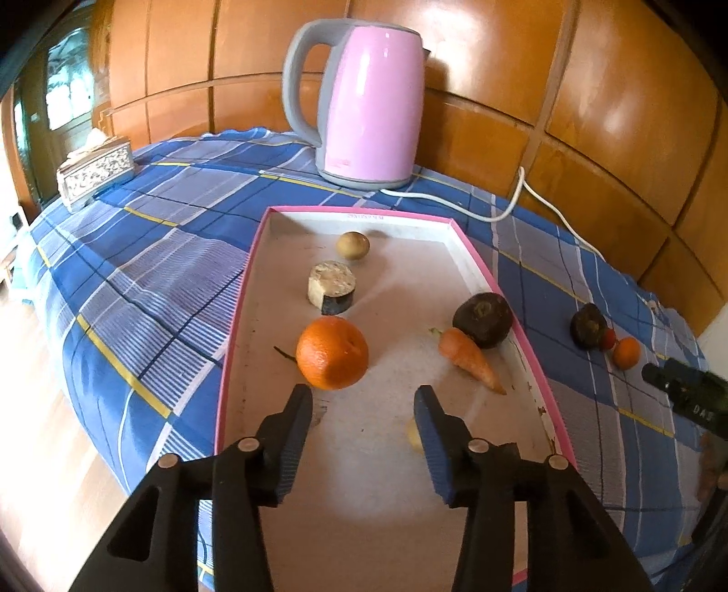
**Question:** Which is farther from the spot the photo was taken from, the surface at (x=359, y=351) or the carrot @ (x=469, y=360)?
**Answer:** carrot @ (x=469, y=360)

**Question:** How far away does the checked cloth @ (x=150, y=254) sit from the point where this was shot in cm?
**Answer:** 22.2

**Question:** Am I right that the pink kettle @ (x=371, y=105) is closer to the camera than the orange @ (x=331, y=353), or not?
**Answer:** No

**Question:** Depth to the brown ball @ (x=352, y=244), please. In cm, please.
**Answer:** 22.6

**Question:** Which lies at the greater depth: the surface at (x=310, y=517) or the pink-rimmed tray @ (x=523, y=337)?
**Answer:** pink-rimmed tray @ (x=523, y=337)

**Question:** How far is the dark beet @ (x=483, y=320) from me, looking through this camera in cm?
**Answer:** 18.1

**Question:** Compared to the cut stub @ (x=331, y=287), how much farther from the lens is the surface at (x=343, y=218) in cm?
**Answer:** 6.9

